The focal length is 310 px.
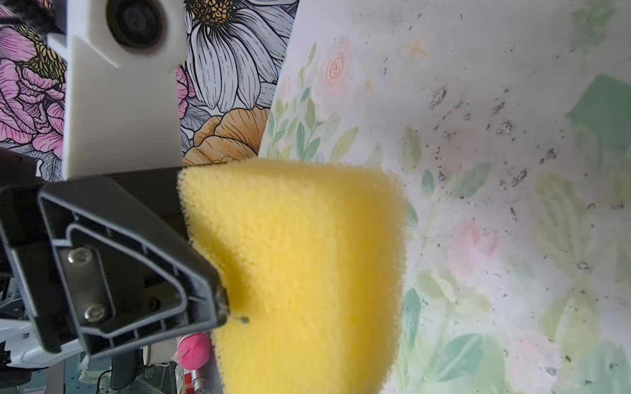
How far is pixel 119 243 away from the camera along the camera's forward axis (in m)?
0.11

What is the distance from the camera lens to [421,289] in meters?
0.25

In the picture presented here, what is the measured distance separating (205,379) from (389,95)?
2.376ft

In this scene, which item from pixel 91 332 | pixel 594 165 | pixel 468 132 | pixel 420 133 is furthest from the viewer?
pixel 420 133

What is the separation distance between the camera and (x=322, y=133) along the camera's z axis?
1.405 ft

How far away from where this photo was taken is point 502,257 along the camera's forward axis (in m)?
0.20

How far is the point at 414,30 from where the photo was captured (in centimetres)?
31.0

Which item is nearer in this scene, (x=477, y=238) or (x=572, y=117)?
(x=572, y=117)

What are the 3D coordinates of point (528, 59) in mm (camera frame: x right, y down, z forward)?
(145, -86, 214)

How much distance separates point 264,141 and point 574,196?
0.50 metres

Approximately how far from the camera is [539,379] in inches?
6.73

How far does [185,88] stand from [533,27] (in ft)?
1.71

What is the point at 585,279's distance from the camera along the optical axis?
162 millimetres

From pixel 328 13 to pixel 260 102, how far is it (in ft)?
0.75

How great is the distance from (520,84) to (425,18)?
12.3 cm

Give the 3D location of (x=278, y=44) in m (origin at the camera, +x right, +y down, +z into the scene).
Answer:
(-0.065, -0.255, 0.610)

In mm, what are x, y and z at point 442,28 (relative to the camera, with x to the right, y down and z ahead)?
(111, -135, 282)

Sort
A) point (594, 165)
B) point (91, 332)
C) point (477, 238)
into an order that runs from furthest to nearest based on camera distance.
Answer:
1. point (477, 238)
2. point (594, 165)
3. point (91, 332)

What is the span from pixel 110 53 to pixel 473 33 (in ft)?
0.81

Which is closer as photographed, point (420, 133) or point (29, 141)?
point (420, 133)

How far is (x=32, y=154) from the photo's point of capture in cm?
53.3

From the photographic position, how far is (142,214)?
4.27 inches

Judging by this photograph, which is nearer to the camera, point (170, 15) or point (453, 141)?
point (170, 15)
